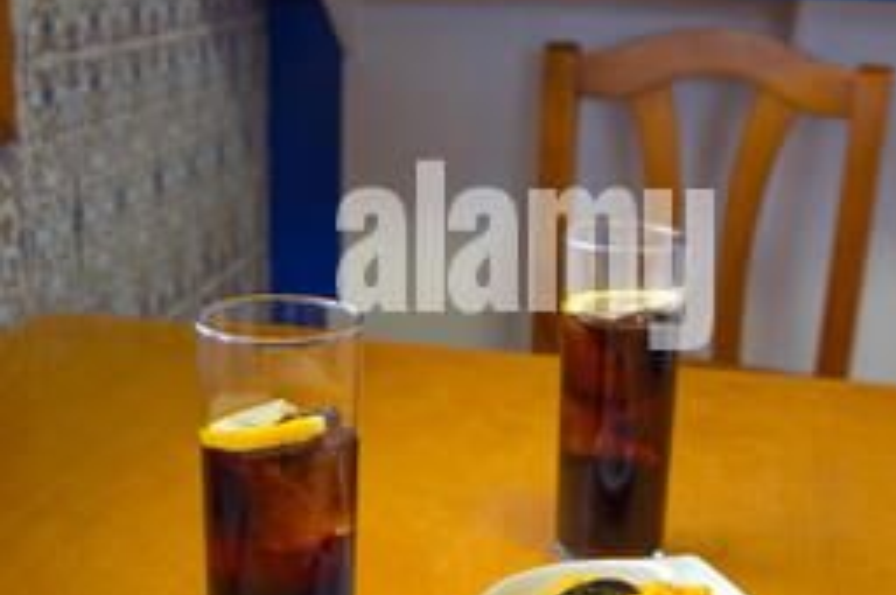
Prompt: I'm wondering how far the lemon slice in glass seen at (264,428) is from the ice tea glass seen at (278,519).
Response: 3.4 cm.

